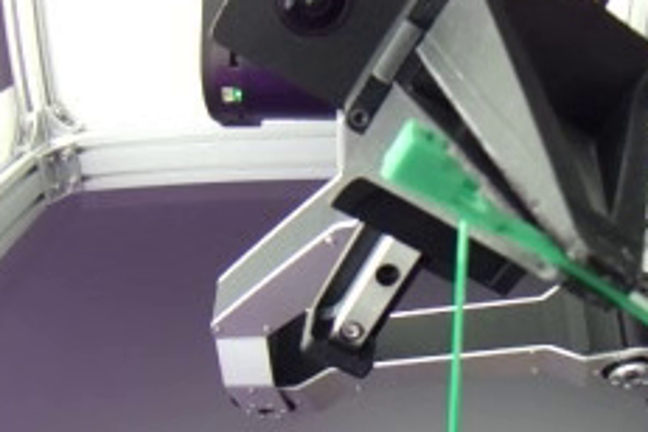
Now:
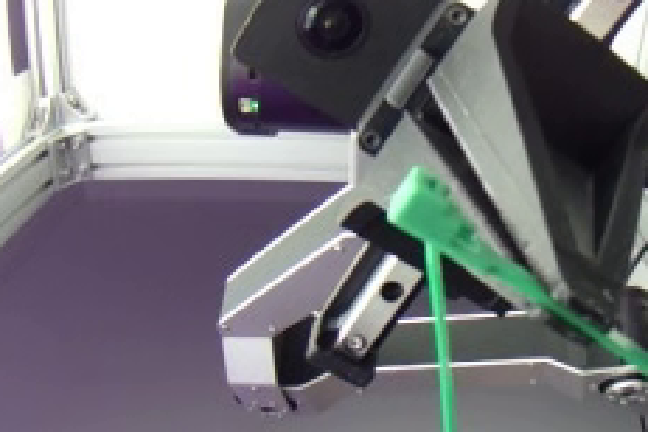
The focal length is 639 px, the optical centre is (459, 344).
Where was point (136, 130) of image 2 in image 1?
[123, 139]
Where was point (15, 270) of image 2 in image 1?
[15, 285]
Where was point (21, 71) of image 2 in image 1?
[5, 87]
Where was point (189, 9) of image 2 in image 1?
[167, 10]
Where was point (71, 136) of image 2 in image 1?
[60, 149]
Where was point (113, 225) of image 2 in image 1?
[111, 234]
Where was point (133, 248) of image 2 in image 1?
[132, 255]
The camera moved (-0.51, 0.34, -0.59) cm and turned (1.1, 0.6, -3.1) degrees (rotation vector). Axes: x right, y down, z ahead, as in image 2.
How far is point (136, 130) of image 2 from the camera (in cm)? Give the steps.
In image 1: (123, 139)
Lens distortion: too large to triangulate
Estimated depth ≈ 69.7 cm
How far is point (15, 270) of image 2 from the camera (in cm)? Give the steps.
In image 1: (15, 285)
Lens distortion: too large to triangulate
Estimated depth ≈ 171.8 cm
